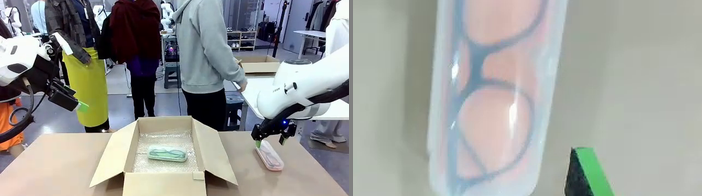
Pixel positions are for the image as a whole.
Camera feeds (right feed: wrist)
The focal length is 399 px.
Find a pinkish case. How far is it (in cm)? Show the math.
Pixel: (500, 45)
Opposite edges: (435, 41), (558, 58)
Span in pixels = sqrt((558 - 435)^2 + (58 - 41)^2) = 124 px
Physical span ≈ 6.4 cm
Distance from the camera = focal length * physical span / span in pixels = 399 * 6.4 / 124 = 20.6 cm
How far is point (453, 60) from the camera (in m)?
0.198
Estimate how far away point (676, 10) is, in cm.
22.2
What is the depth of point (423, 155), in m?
0.232
